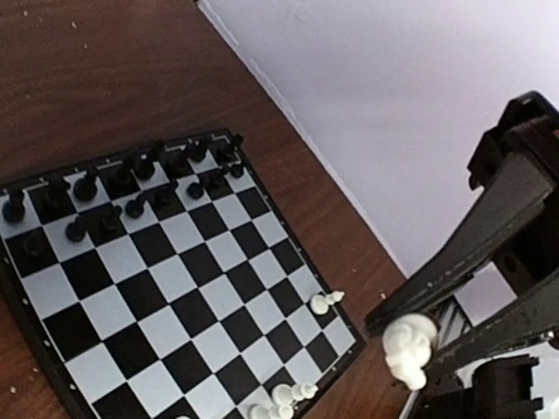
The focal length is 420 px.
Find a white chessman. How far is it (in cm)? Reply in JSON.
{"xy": [411, 336], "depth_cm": 12.3}
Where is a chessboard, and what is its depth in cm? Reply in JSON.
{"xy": [155, 277], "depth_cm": 31.5}
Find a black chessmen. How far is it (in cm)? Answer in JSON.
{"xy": [13, 210], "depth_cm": 25.1}
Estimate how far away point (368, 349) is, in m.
0.462
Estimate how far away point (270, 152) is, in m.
0.504
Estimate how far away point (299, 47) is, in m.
0.579
